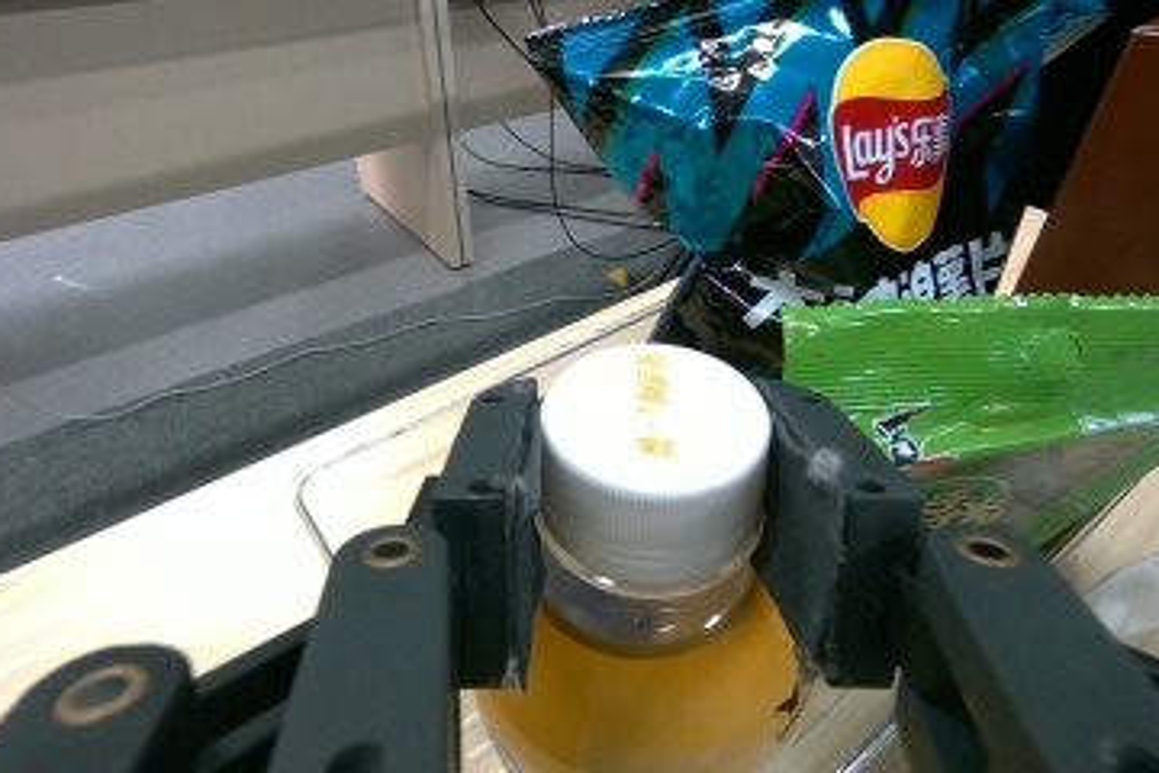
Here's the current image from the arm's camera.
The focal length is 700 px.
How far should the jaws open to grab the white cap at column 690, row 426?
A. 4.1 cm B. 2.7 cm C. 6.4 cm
B
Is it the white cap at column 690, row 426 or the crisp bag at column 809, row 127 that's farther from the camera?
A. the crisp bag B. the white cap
A
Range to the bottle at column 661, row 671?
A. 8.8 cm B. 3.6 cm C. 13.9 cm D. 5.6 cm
A
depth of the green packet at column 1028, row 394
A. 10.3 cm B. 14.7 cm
B
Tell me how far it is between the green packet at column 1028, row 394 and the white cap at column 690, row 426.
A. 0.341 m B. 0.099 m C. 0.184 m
B
